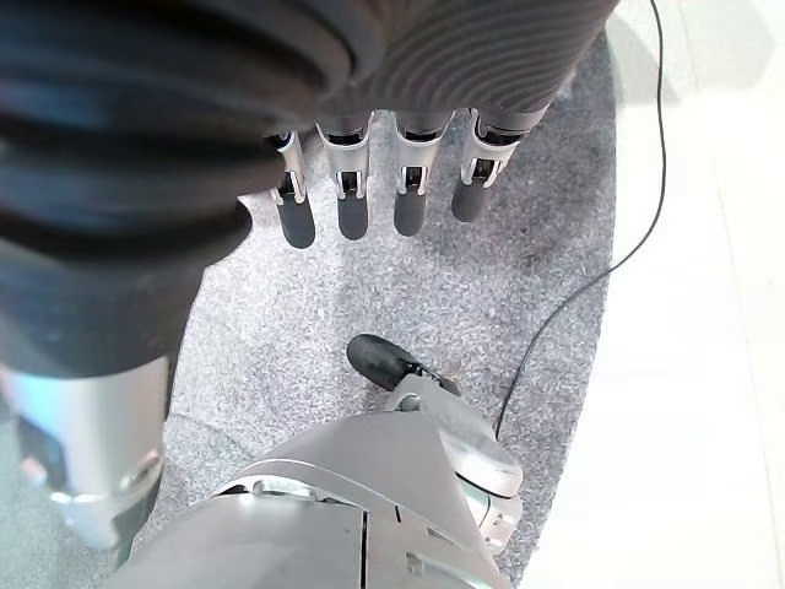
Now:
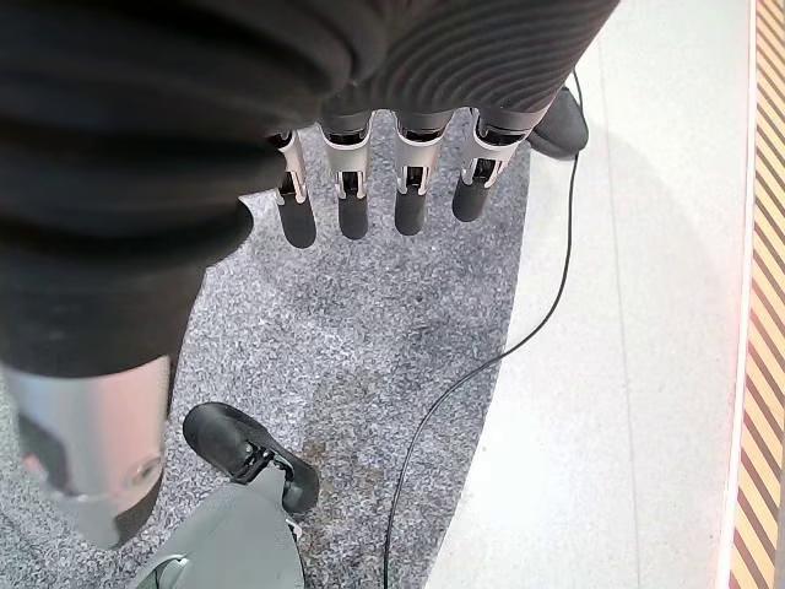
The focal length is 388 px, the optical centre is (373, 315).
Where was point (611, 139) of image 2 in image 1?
[693, 46]
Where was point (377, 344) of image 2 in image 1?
[491, 274]
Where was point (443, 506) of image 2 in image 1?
[572, 402]
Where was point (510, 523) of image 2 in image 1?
[636, 413]
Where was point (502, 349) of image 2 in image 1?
[609, 264]
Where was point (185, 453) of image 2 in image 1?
[351, 376]
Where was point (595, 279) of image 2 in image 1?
[695, 186]
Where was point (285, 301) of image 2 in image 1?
[405, 249]
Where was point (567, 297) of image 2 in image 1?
[667, 211]
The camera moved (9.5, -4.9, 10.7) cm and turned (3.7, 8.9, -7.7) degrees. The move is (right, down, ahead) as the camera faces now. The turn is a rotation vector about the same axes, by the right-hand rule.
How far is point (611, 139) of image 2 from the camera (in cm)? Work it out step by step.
In image 1: (693, 46)
Lens distortion: small
Corrected for the turn = (693, 46) rotated by (-3.7, -8.9, 7.7) degrees = (620, 142)
Disparity in x = 620 − 611 = 9 px, too small to triangulate
Estimated depth ≈ 76.7 cm
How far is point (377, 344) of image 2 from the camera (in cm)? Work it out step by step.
In image 1: (491, 274)
Lens distortion: small
Corrected for the turn = (491, 274) rotated by (-3.7, -8.9, 7.7) degrees = (430, 312)
Disparity in x = 430 − 377 = 53 px
Pixels from centre = 430 − 373 = 57 px
Depth = (focal length × move right − pixels from centre × move ahead) / disparity = (388 × 9.5 − 57 × 10.7) / 53 = (3686 − 609.9) / 53 = 3076.1 / 53 = 58.0 cm
